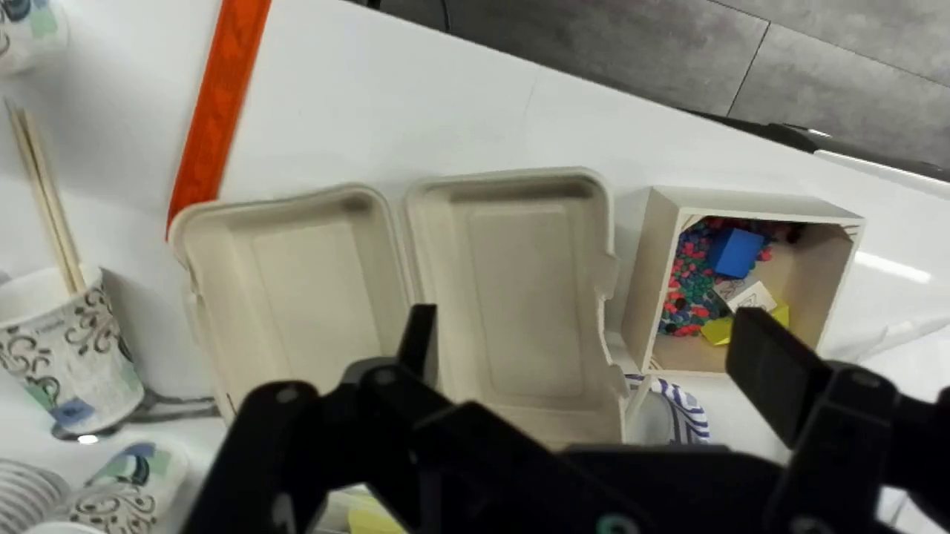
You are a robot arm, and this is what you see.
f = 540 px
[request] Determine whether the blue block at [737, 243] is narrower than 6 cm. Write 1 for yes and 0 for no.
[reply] 1
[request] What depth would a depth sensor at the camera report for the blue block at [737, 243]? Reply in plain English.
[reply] About 41.2 cm.
